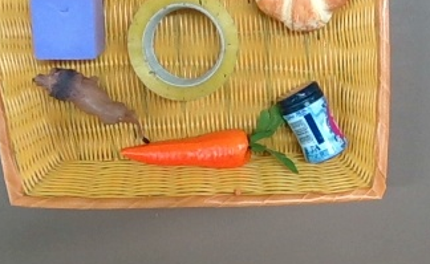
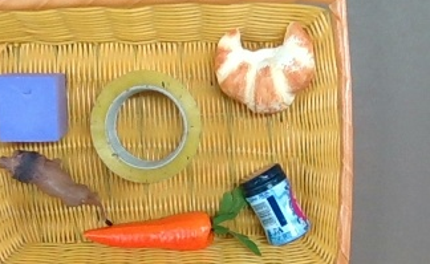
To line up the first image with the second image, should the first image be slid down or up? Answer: down
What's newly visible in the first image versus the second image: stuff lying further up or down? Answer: down
